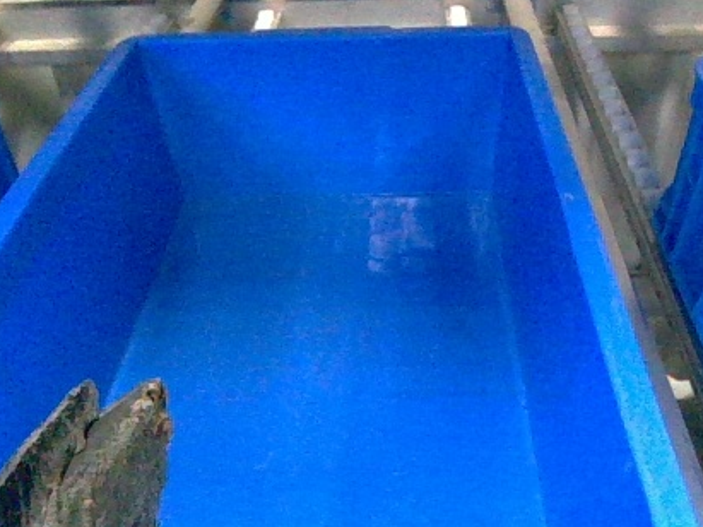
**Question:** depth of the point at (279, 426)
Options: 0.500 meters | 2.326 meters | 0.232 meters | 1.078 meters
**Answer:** 0.500 meters

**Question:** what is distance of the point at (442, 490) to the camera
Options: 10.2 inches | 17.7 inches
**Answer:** 17.7 inches

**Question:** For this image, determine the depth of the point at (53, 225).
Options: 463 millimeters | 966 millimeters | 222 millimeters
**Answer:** 463 millimeters

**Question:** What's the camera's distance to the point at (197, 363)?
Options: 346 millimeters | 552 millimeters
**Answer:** 552 millimeters

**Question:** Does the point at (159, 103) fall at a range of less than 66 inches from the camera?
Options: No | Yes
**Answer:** Yes

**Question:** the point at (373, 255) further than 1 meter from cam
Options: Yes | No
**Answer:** No

